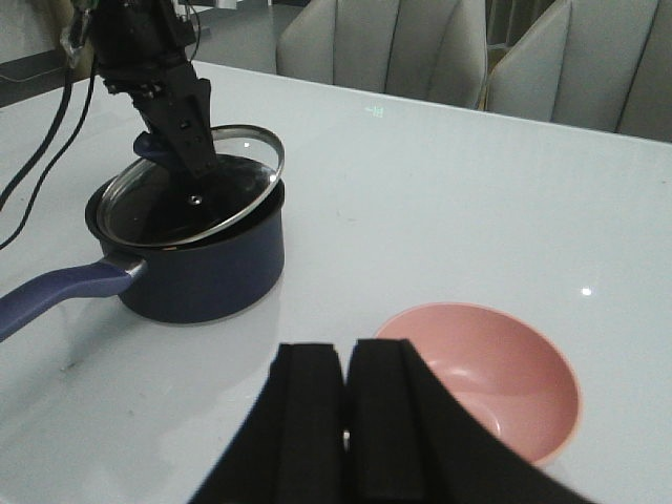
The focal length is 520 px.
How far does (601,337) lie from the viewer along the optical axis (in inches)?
17.31

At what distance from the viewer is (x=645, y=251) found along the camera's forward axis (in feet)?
1.778

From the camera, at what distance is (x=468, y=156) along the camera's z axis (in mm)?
730

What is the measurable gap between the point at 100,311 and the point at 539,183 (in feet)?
1.740

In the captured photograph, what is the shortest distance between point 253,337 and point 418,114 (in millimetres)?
556

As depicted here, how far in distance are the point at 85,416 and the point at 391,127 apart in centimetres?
60.0

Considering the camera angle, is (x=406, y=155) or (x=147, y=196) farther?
(x=406, y=155)

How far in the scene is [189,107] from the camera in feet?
1.252

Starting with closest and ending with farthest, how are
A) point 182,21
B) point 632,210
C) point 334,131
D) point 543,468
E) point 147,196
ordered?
point 543,468, point 182,21, point 147,196, point 632,210, point 334,131

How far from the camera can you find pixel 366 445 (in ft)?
0.272

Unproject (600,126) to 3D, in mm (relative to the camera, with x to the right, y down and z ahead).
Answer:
(539, -229, 1050)

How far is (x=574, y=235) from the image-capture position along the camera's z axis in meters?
0.565

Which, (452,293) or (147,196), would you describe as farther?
(452,293)

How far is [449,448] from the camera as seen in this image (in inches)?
2.99

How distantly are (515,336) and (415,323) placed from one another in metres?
0.071

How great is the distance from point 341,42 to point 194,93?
93.6 centimetres

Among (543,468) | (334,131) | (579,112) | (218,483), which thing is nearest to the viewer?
(218,483)

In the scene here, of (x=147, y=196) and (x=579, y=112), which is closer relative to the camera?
(x=147, y=196)

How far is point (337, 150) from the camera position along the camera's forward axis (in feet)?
2.447

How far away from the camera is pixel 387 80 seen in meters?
1.246

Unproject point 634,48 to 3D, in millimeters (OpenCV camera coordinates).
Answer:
(577, -365, 995)

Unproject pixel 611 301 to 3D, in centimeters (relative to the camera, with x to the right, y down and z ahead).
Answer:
(25.5, 5.6, 47.6)

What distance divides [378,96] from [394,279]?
0.525m
